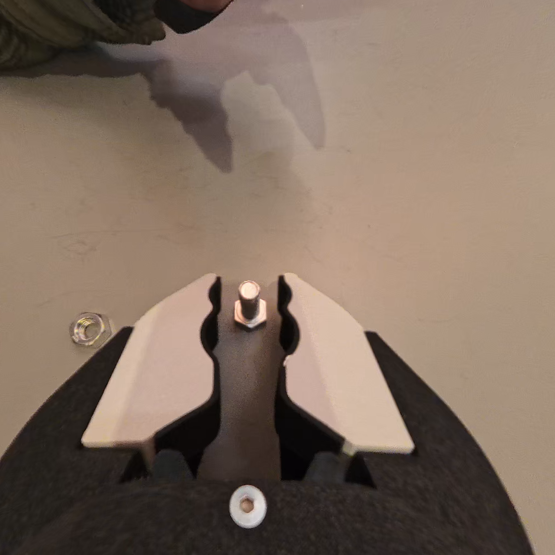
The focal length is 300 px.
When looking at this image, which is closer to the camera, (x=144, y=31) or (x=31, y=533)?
(x=31, y=533)

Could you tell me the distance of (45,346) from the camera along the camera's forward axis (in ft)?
0.470

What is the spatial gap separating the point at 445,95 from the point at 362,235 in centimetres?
13.0

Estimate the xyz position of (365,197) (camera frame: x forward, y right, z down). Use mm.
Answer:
(194, 53, -48)

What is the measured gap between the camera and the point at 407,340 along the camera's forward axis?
161 mm

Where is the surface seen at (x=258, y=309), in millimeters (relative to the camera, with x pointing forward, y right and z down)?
(144, -10, 16)

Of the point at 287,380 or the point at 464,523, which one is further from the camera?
the point at 287,380

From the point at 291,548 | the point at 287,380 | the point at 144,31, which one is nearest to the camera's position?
the point at 291,548

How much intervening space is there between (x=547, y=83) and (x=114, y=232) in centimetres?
31.4

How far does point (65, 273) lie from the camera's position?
6.28 inches

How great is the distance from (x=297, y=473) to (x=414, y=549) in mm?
101

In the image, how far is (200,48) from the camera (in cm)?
23.6

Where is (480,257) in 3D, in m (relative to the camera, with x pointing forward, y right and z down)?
(0.183, 0.114, -0.010)

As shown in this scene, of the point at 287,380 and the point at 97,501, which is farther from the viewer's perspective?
the point at 287,380

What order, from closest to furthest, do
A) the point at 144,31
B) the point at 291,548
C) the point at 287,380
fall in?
the point at 291,548 → the point at 287,380 → the point at 144,31

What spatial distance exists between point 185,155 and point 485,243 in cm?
19.0

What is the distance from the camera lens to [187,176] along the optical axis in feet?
0.627

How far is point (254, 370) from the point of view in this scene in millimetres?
148

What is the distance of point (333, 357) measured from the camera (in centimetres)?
8.5

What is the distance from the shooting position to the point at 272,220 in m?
0.183

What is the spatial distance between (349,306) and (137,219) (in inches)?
5.25

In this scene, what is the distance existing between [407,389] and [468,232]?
147 mm

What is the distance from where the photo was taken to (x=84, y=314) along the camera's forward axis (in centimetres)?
14.9
